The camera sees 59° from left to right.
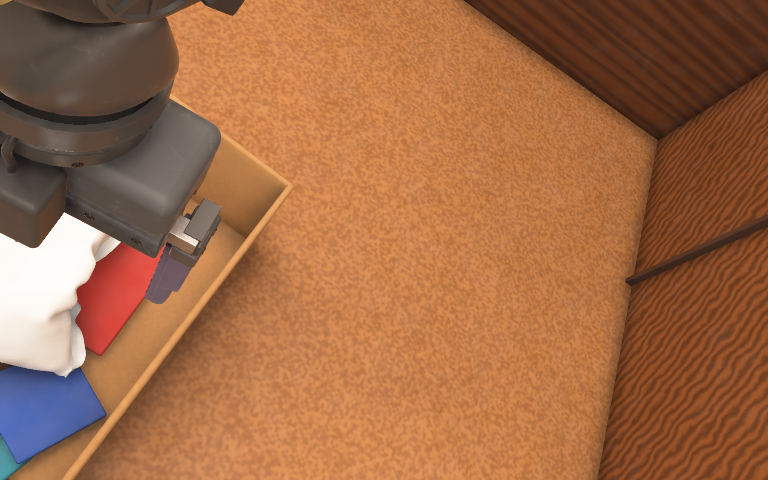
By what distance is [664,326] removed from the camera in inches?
43.44

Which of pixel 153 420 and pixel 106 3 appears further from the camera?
pixel 153 420

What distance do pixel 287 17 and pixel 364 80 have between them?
6.45 inches

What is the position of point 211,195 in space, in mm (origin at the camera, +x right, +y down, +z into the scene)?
(-227, -59, 892)

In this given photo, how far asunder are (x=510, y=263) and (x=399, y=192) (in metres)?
0.226

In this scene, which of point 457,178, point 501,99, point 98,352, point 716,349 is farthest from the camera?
point 501,99

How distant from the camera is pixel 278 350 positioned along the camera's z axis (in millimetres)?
905

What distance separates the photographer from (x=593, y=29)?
51.02 inches

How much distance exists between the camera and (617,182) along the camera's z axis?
1344 millimetres

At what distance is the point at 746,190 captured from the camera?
1.106 m

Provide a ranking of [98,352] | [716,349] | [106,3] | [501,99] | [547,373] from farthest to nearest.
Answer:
[501,99] > [547,373] > [716,349] > [98,352] > [106,3]

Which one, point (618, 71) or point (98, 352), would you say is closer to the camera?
point (98, 352)

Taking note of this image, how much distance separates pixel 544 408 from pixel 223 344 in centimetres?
50.9

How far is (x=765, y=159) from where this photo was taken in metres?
1.105

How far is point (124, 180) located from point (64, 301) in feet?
1.703

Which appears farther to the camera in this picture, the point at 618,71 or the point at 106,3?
the point at 618,71

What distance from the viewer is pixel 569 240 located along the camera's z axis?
4.013 feet

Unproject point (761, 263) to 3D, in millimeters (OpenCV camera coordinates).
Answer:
(550, 34, 988)

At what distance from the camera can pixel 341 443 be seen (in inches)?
35.20

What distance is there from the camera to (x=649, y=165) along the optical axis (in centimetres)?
141.0

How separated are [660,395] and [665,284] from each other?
21.8 cm

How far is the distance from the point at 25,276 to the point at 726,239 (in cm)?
98.1

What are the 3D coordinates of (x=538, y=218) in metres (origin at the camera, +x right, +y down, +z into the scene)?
(0.276, -0.038, 1.210)
